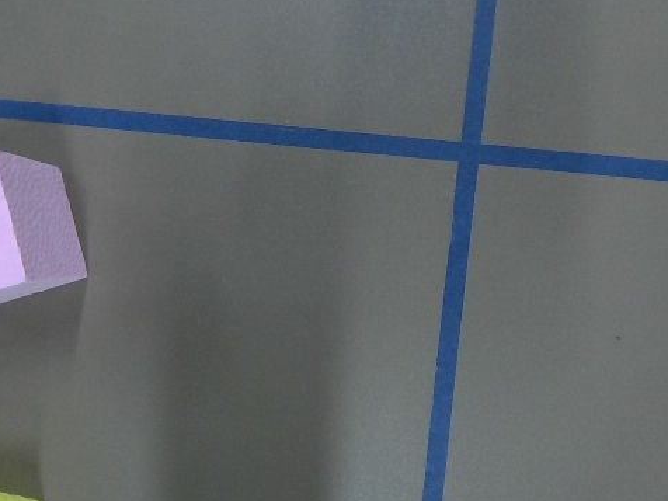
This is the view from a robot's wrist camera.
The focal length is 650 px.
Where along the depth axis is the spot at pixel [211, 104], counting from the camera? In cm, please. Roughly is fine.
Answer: 33 centimetres.
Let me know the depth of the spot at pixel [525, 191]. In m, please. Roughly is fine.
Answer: 0.32 metres.
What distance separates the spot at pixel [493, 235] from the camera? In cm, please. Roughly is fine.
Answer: 32 centimetres.
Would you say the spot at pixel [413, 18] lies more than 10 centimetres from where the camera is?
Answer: Yes.
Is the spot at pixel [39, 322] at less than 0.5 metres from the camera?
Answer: Yes.
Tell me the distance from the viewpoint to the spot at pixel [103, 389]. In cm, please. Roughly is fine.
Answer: 34 centimetres.
